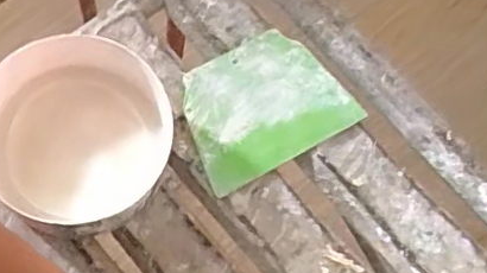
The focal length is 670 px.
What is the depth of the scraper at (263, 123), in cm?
67.8
